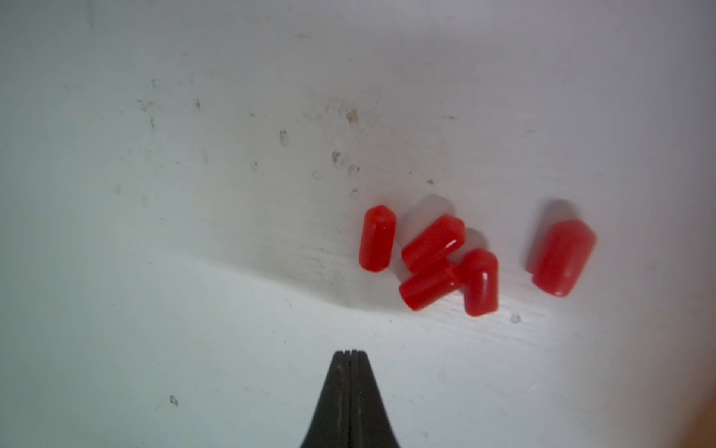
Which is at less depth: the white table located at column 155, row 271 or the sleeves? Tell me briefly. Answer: Looks like the sleeves.
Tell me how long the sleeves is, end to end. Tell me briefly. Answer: Best guess, 25 millimeters.
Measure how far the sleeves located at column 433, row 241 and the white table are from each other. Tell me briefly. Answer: My estimate is 137 millimeters.
